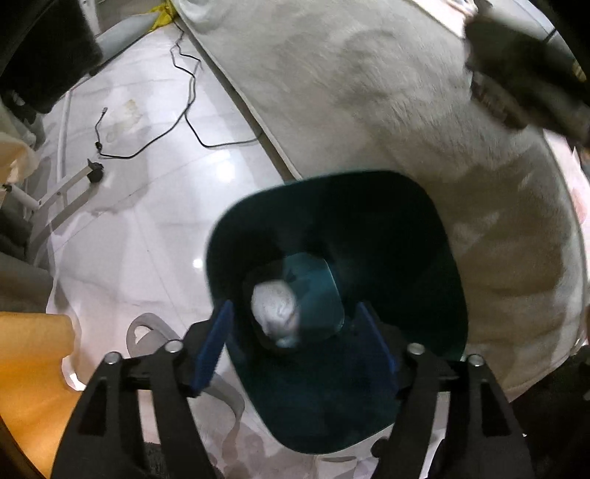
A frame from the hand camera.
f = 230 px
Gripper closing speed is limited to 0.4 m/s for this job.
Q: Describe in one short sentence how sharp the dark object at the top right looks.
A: It looks blurry.
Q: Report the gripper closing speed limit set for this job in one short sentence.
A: The gripper closing speed limit is 0.4 m/s.
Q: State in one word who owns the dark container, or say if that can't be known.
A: Unknown
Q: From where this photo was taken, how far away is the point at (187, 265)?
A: 15.9 inches.
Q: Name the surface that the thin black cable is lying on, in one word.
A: Floor
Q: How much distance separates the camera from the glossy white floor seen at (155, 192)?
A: 16.4 inches.
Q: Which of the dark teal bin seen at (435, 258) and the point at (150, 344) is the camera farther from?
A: The point at (150, 344).
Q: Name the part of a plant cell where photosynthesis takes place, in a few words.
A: The chloroplast
